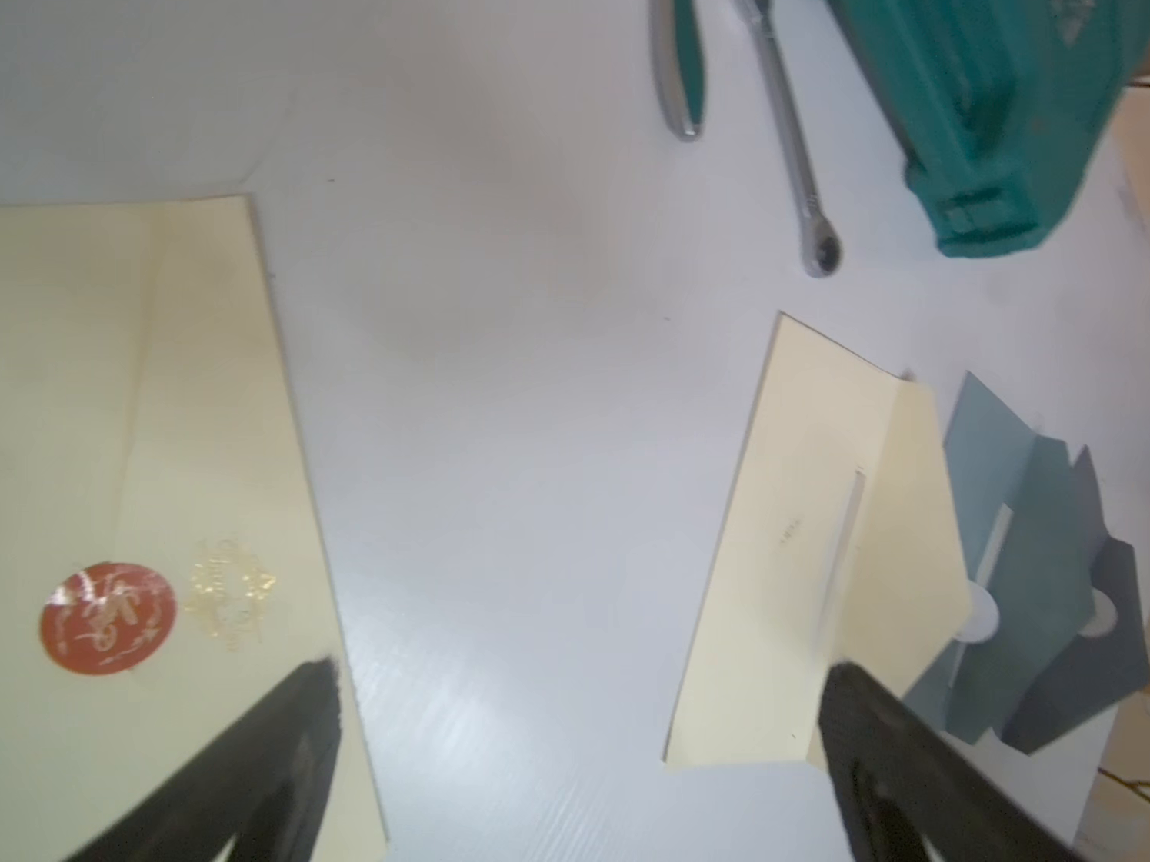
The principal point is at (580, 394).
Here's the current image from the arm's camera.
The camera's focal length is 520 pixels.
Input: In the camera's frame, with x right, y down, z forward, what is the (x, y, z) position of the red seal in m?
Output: -0.141, 0.060, 0.153
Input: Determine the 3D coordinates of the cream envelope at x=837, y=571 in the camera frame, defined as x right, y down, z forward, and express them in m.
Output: 0.150, 0.094, 0.301
